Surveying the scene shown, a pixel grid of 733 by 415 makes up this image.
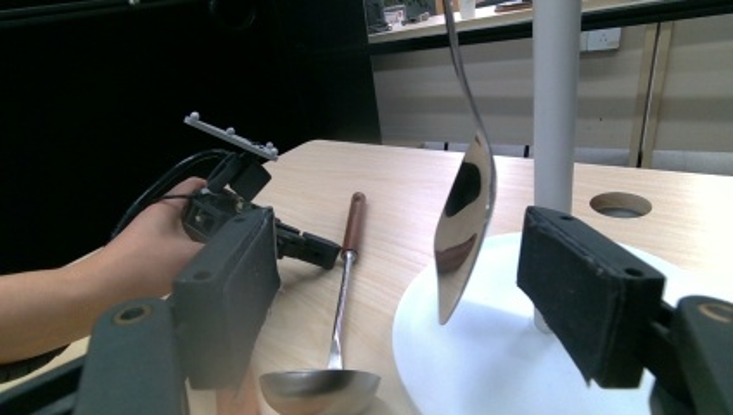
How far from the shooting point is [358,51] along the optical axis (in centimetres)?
126.4

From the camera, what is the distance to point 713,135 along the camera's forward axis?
112.2 cm

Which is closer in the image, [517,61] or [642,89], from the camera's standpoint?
[642,89]

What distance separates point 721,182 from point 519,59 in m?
1.120

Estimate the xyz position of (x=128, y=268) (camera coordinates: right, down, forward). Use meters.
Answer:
(-0.153, 0.040, 0.241)

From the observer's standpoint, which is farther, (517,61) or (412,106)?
(412,106)

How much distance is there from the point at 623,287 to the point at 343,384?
0.521 feet

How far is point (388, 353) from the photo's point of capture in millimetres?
261

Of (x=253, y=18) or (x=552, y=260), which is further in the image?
(x=253, y=18)

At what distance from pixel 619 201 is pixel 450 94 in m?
1.275

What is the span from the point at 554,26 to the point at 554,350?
7.03 inches

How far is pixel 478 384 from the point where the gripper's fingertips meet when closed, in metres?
0.151

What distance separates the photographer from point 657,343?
65mm

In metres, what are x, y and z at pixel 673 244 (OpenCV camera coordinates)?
(0.242, 0.029, 0.292)

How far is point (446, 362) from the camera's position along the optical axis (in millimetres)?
233

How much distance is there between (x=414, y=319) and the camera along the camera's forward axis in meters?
0.269

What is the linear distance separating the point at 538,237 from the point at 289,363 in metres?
0.230

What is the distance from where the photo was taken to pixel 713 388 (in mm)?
49

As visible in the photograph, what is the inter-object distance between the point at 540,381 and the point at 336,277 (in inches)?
7.49

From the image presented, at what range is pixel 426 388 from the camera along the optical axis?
0.722 feet

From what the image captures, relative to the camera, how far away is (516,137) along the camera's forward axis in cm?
146.8

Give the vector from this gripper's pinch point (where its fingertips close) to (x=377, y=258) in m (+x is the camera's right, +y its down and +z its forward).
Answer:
(0.003, 0.040, 0.248)

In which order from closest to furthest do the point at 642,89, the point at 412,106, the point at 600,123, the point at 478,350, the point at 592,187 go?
the point at 478,350, the point at 592,187, the point at 642,89, the point at 600,123, the point at 412,106

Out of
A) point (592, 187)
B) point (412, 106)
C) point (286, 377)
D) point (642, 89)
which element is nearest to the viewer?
point (286, 377)

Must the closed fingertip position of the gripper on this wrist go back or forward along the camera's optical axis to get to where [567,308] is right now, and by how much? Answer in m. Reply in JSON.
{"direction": "back", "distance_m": 0.031}

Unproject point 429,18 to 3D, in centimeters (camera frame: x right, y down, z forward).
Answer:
(32.3, -94.5, 186.2)

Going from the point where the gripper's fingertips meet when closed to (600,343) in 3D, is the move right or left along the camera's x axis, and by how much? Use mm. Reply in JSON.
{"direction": "right", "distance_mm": 36}
